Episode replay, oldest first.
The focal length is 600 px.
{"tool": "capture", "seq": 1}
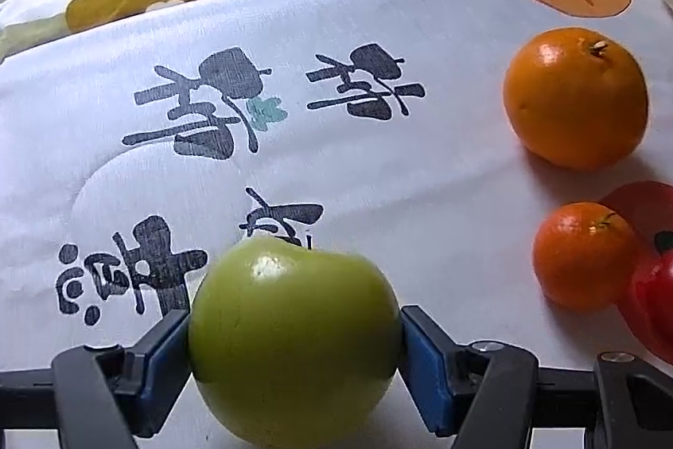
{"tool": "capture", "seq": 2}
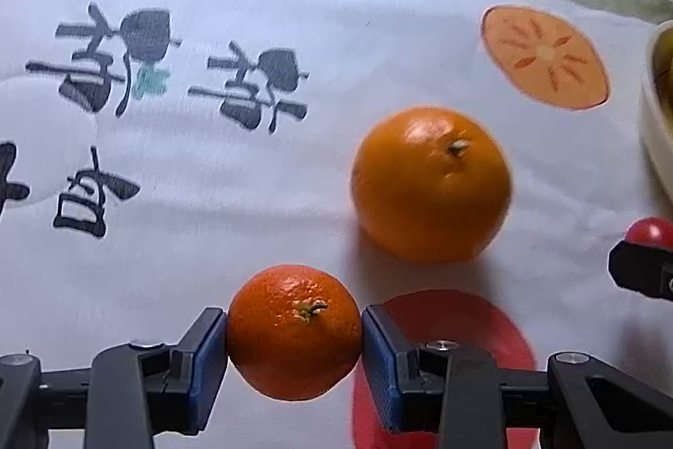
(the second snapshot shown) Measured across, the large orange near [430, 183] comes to 2.4 inches.
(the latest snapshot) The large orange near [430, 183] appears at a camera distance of 7.8 inches.
